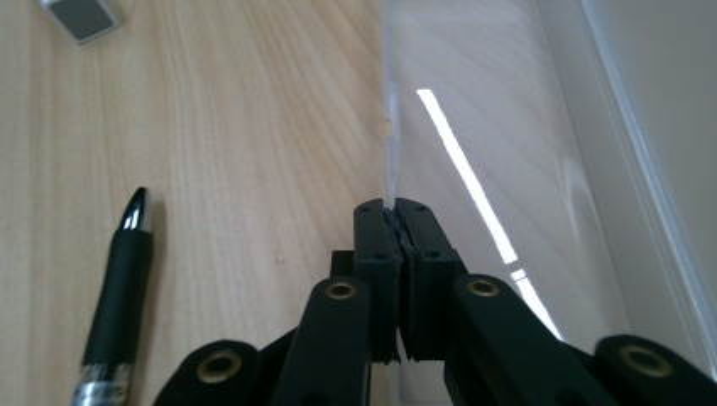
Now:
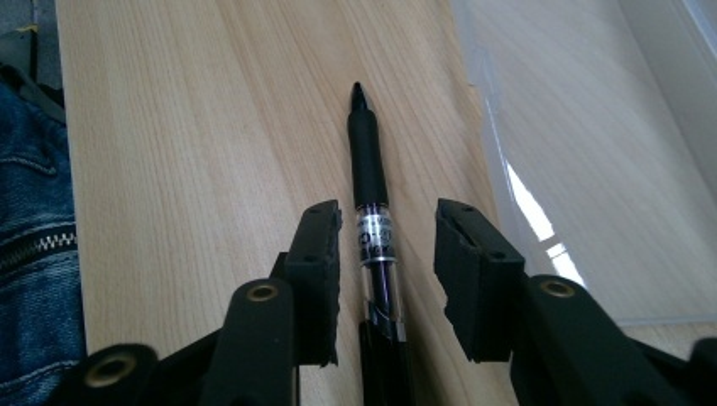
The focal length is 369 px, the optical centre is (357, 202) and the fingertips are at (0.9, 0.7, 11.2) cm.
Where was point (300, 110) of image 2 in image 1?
[80, 212]
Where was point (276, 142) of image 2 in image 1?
[38, 252]
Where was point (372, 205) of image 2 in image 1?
[98, 365]
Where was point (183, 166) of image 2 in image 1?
out of view
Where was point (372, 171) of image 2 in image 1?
[112, 319]
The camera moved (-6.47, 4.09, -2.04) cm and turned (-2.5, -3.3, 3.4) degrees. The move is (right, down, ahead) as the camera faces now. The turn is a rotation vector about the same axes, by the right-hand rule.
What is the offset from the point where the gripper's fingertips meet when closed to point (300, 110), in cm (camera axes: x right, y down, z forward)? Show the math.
Same point in image 1: (80, 212)
Lens distortion: small
Without the rotation = (80, 212) rotated by (2.5, 3.3, -3.4) degrees = (113, 211)
Parallax in x = 113 − 300 = -187 px
Pixels from centre = 113 − 357 = -244 px
Depth = (focal length × move right − pixels from centre × move ahead) ÷ parallax = (369 × (-6.47) − (-244) × (-2.04)) ÷ (-187) = (-2387.43 − 497.76) ÷ (-187) = -2885.19 ÷ (-187) = 15.4 cm
Right of the camera = (x − centre x) × depth ÷ focal length = (300 − 357) × 15.4 ÷ 369 = -2.4 cm
Down from the camera = (y − centre y) × depth ÷ focal length = (110 − 202) × 15.4 ÷ 369 = -3.8 cm
Offset = (right, down, depth) − fingertips = (-2.4, -3.8, 15.4) − (0.9, 0.7, 11.2) = (-3.3, -4.5, 4.2) cm
Is that point where the fingertips would close? no
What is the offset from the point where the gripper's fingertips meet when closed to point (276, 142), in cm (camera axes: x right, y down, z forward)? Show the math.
Same point in image 1: (38, 252)
Lens distortion: small
Without the rotation = (38, 252) rotated by (2.5, 3.3, -3.4) degrees = (78, 251)
Parallax in x = 78 − 276 = -198 px
Pixels from centre = 78 − 357 = -279 px
Depth = (focal length × move right − pixels from centre × move ahead) ÷ parallax = (369 × (-6.47) − (-279) × (-2.04)) ÷ (-198) = (-2387.43 − 569.16) ÷ (-198) = -2956.59 ÷ (-198) = 14.9 cm
Right of the camera = (x − centre x) × depth ÷ focal length = (276 − 357) × 14.9 ÷ 369 = -3.3 cm
Down from the camera = (y − centre y) × depth ÷ focal length = (142 − 202) × 14.9 ÷ 369 = -2.4 cm
Offset = (right, down, depth) − fingertips = (-3.3, -2.4, 14.9) − (0.9, 0.7, 11.2) = (-4.2, -3.1, 3.7) cm
Is that point where the fingertips would close? no
